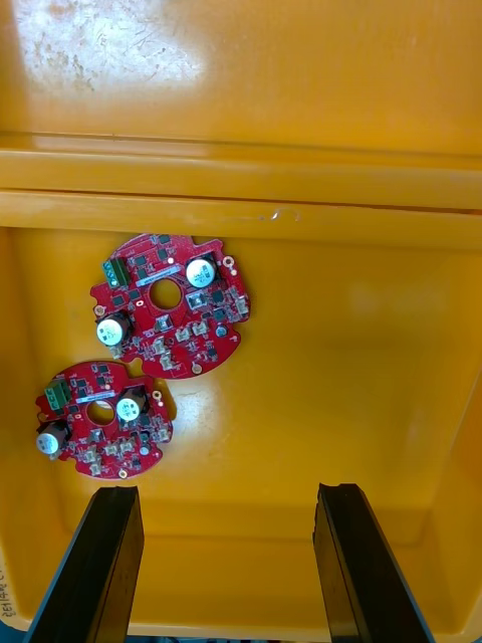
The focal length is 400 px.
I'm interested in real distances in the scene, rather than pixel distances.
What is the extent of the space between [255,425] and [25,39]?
0.262 meters

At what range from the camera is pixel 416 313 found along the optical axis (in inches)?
9.72

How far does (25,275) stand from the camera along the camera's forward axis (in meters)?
0.240

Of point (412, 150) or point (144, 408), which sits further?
point (144, 408)

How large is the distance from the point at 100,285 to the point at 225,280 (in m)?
0.075

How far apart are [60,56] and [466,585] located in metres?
0.414

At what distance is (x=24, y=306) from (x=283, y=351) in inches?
6.59

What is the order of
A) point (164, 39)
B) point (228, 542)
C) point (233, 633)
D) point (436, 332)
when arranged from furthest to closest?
1. point (228, 542)
2. point (233, 633)
3. point (436, 332)
4. point (164, 39)

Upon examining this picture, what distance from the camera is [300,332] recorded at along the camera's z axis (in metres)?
0.252

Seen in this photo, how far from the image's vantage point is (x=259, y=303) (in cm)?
24.5

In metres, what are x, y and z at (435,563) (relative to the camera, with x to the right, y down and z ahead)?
(0.162, 0.199, 0.309)

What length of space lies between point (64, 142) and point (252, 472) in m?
0.252

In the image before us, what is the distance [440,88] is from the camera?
0.198m

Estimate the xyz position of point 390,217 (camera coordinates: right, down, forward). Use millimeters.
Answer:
(65, -39, 161)

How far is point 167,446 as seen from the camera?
29.0cm

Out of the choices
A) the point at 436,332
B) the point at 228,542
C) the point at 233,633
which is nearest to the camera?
the point at 436,332

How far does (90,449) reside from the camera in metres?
0.276

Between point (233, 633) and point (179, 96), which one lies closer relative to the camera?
point (179, 96)

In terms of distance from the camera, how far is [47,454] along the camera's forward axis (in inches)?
10.40

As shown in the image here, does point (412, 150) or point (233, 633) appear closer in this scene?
point (412, 150)

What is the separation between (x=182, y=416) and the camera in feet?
0.915

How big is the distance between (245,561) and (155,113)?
329mm

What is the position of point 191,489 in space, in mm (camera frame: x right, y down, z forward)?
(-31, 139, 308)
